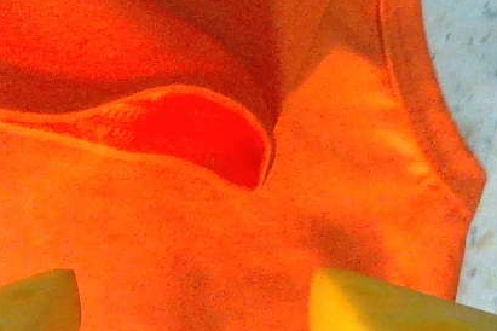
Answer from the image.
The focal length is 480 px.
how far r the fingers from the orange cloth at (167, 9)
No need to be exact. Answer: The orange cloth at (167, 9) is 4 in away.
